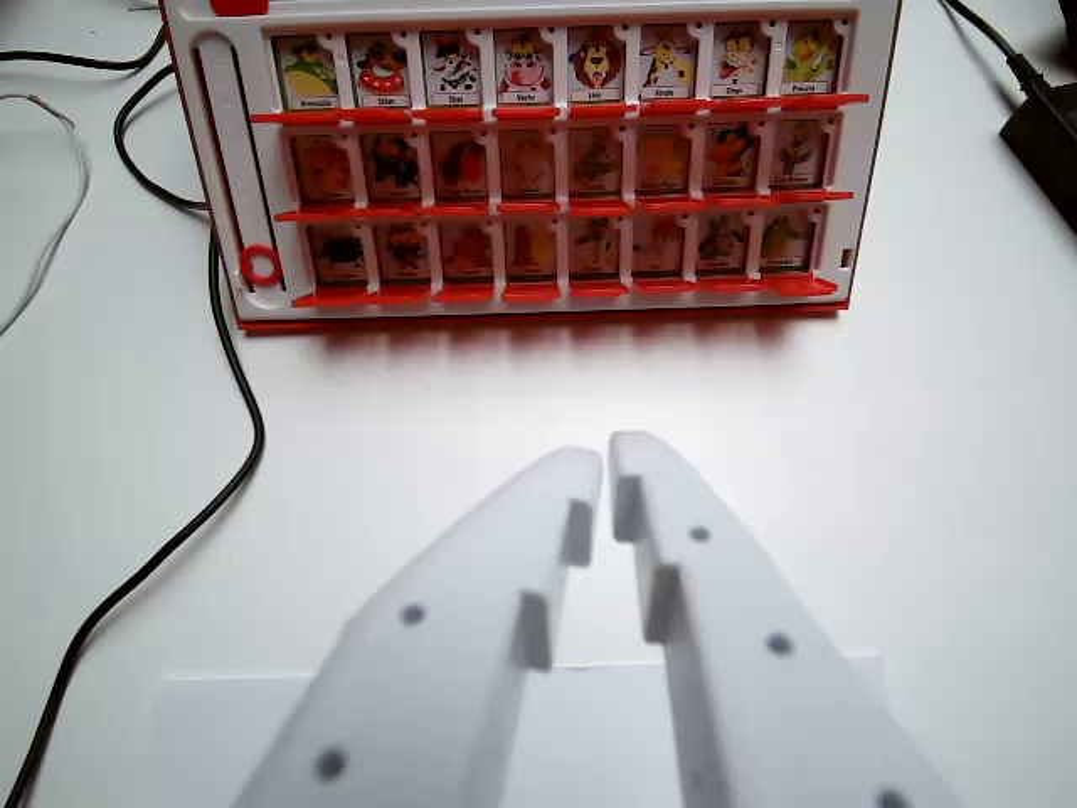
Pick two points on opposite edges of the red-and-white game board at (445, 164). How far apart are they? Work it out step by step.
Real size ≈ 30.6 cm
Opposite edges: (199, 164), (870, 164)
Size in pixels = 870 - 199 = 671 px
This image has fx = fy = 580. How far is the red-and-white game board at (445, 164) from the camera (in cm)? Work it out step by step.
Distance from the camera = focal length · real size / size in pixels = 580 · 30.6 / 671 = 26.5 cm
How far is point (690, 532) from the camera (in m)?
0.08
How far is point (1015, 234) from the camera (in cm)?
32.2
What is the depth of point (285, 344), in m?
0.30
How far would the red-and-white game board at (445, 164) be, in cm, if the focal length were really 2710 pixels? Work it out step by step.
Distance from the camera = focal length · real size / size in pixels = 2710 · 30.6 / 671 = 123.6 cm
